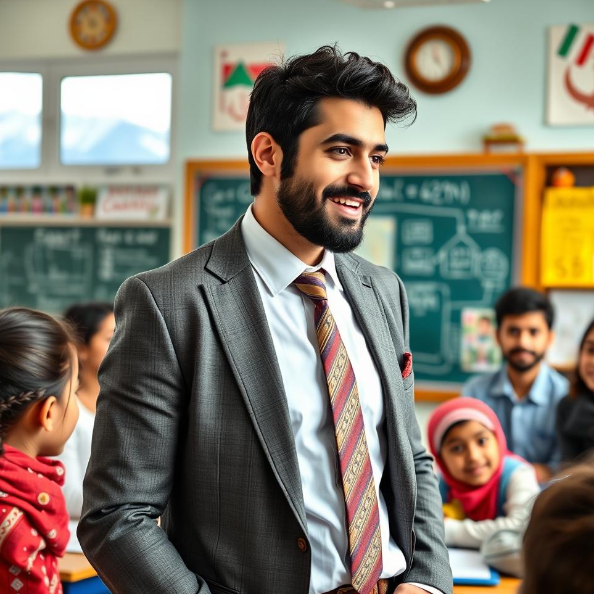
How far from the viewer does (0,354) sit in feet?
5.85

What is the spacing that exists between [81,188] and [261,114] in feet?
13.5

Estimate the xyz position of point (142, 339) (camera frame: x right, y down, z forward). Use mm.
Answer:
(-239, 66, 1403)

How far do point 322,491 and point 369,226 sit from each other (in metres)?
3.43

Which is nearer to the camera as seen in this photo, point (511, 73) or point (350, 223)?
point (350, 223)

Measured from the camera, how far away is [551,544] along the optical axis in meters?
0.90

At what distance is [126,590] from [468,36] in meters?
3.88

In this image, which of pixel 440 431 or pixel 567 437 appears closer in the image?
pixel 440 431

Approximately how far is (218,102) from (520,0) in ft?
5.62

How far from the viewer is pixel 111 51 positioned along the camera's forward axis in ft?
17.6

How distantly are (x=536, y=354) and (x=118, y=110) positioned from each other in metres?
3.03

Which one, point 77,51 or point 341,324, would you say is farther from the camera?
point 77,51

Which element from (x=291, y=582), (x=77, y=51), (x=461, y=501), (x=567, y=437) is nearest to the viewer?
(x=291, y=582)

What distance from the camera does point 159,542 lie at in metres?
1.38

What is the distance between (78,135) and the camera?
554cm

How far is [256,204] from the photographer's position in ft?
5.29

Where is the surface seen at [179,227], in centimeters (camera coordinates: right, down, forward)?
(-68, -40, 524)

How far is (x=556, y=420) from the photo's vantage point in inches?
136

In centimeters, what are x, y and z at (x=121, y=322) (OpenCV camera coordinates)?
(-28, 4, 145)

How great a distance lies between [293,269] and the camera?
5.06 ft

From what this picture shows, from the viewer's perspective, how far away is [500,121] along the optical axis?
461 centimetres

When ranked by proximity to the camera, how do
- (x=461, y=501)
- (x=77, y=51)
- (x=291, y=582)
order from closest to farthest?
(x=291, y=582) < (x=461, y=501) < (x=77, y=51)

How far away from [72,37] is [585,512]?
5168 mm
